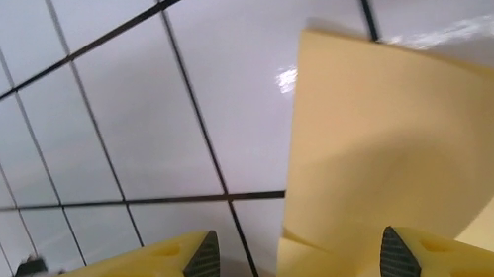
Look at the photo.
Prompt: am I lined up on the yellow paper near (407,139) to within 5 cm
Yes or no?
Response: yes

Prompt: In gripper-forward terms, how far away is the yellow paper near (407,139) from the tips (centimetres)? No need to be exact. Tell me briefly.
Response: Approximately 5 cm.

